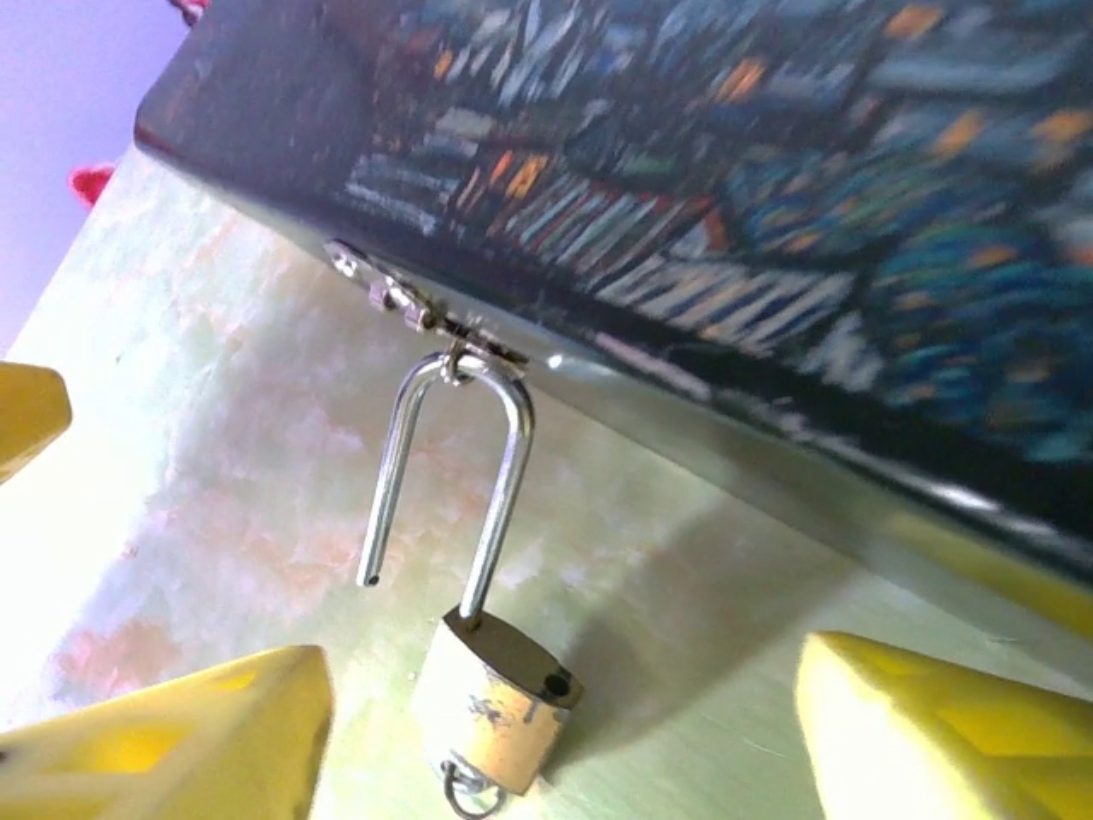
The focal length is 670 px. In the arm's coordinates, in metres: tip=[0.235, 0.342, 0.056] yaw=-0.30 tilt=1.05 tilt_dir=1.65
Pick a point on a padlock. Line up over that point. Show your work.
Padlock: at (497, 692)
Where the gripper would land: (689, 695)
Error right in the image ≈ -0.028 m
Error up in the image ≈ 0.001 m
Image right, in the arm's axes = (cos(yaw), sin(yaw)) = (cos(-0.30), sin(-0.30)) = (0.955, -0.296)
Image up, in the arm's axes = (-sin(yaw), cos(yaw)) = (0.296, 0.955)
Move = error right · image right + error up · image up = -0.028 · (0.955, -0.296) + 0.001 · (0.296, 0.955) = (-0.026, 0.009) m
Goal = tip + move = (0.235, 0.342) + (-0.026, 0.009) = (0.209, 0.351) m
Distance to move = √((-0.026)² + 0.009²) = 0.028 m
Lined up before moving (within 0.02 m)? 0.028 ≥ 0.02, so no
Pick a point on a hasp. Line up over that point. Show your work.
Hasp: at (419, 315)
Where the gripper would land: (689, 695)
Error right in the image ≈ -0.003 m
Error up in the image ≈ 0.043 m
Image right, in the arm's axes = (cos(yaw), sin(yaw)) = (cos(-0.30), sin(-0.30)) = (0.955, -0.296)
Image up, in the arm's axes = (-sin(yaw), cos(yaw)) = (0.296, 0.955)
Move = error right · image right + error up · image up = -0.003 · (0.955, -0.296) + 0.043 · (0.296, 0.955) = (0.010, 0.042) m
Goal = tip + move = (0.235, 0.342) + (0.010, 0.042) = (0.245, 0.384) m
Distance to move = √(0.010² + 0.042²) = 0.043 m
Lined up before moving (within 0.02 m)? 0.043 ≥ 0.02, so no
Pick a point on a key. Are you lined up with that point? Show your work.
Key: at (465, 791)
Where the gripper would land: (689, 695)
Error right in the image ≈ -0.054 m
Error up in the image ≈ -0.016 m
Image right, in the arm's axes = (cos(yaw), sin(yaw)) = (cos(-0.30), sin(-0.30)) = (0.955, -0.296)
Image up, in the arm's axes = (-sin(yaw), cos(yaw)) = (0.296, 0.955)
Move = error right · image right + error up · image up = -0.054 · (0.955, -0.296) + (-0.016) · (0.296, 0.955) = (-0.056, 0.001) m
Goal = tip + move = (0.235, 0.342) + (-0.056, 0.001) = (0.179, 0.343) m
Distance to move = √((-0.056)² + 0.001²) = 0.056 m
Lined up (within 0.02 m)? 0.056 ≥ 0.02, so no
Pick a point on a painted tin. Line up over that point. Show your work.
Painted tin: at (820, 205)
Where the gripper would land: (689, 695)
Error right in the image ≈ 0.050 m
Error up in the image ≈ 0.024 m
Image right, in the arm's axes = (cos(yaw), sin(yaw)) = (cos(-0.30), sin(-0.30)) = (0.955, -0.296)
Image up, in the arm's axes = (-sin(yaw), cos(yaw)) = (0.296, 0.955)
Move = error right · image right + error up · image up = 0.050 · (0.955, -0.296) + 0.024 · (0.296, 0.955) = (0.055, 0.008) m
Goal = tip + move = (0.235, 0.342) + (0.055, 0.008) = (0.290, 0.350) m
Distance to move = √(0.055² + 0.008²) = 0.056 m
Lined up before moving (within 0.02 m)? 0.056 ≥ 0.02, so no
